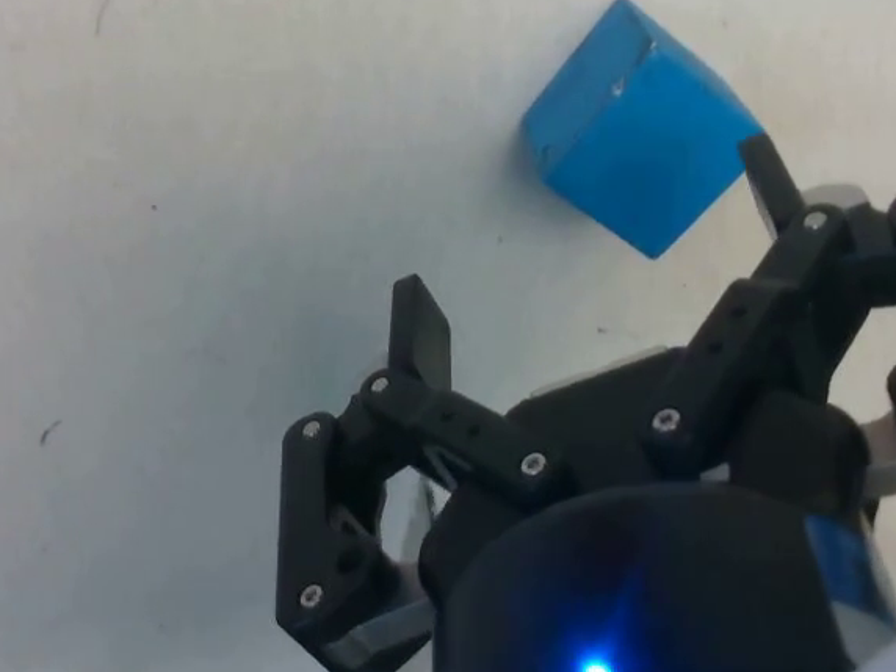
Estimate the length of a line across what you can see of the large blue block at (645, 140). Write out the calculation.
Real size ≈ 6.6 cm
Edge pixels: (559, 68), (716, 200)
Size in the image = √((716 − 559)² + (200 − 68)²) = 205 px
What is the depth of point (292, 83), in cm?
30.6
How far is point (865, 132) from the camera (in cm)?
33.1
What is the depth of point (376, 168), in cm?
32.6
